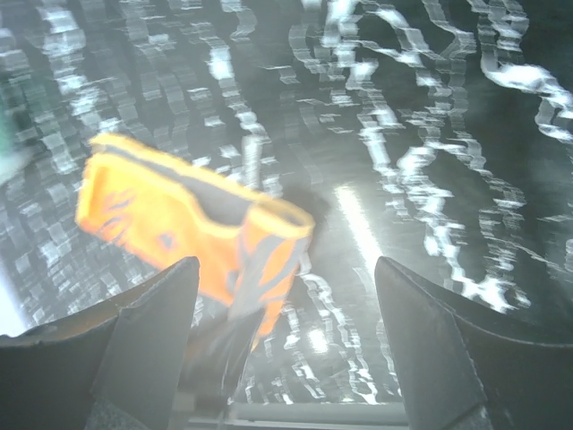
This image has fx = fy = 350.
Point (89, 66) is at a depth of 16 inches.
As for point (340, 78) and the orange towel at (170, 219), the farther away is the orange towel at (170, 219).
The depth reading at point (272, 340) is 15 inches.
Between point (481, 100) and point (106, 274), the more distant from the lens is point (106, 274).
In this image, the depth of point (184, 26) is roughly 13 inches.
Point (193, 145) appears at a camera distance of 14 inches.
